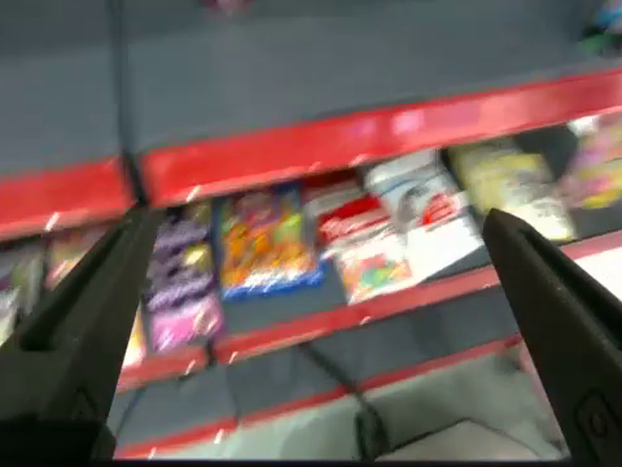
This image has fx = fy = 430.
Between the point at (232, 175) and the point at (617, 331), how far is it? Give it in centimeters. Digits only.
26.9
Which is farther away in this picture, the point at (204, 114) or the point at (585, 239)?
point at (585, 239)
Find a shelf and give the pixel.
(397, 130)
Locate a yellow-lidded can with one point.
Not visible
